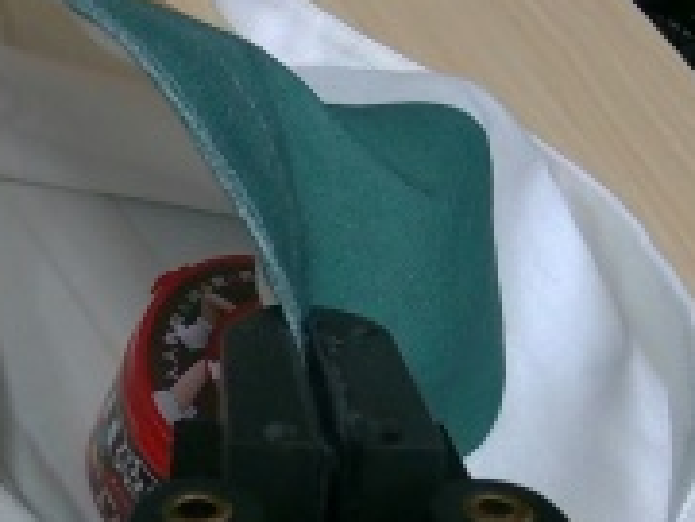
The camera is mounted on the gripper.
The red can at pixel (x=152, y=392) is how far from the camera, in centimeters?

Its depth is about 19 cm.

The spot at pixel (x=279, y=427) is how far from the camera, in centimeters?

Its depth is about 8 cm.

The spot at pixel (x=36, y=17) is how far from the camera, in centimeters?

Its depth is about 30 cm.

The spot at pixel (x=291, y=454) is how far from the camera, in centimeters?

Its depth is about 8 cm.

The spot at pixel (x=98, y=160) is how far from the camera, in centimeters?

Its depth is about 30 cm.

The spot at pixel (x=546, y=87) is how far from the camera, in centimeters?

Its depth is about 45 cm.

